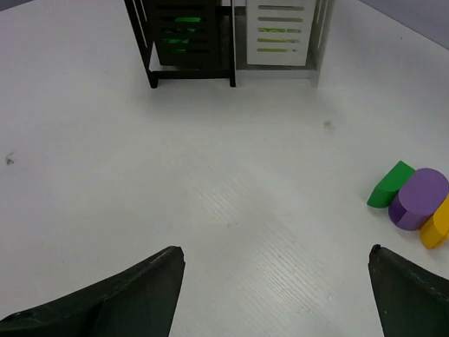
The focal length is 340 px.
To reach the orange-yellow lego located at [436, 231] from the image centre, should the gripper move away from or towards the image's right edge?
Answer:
Towards.
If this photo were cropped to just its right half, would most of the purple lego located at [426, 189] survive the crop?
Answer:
Yes.
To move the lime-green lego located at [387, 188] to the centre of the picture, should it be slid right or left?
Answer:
Left.
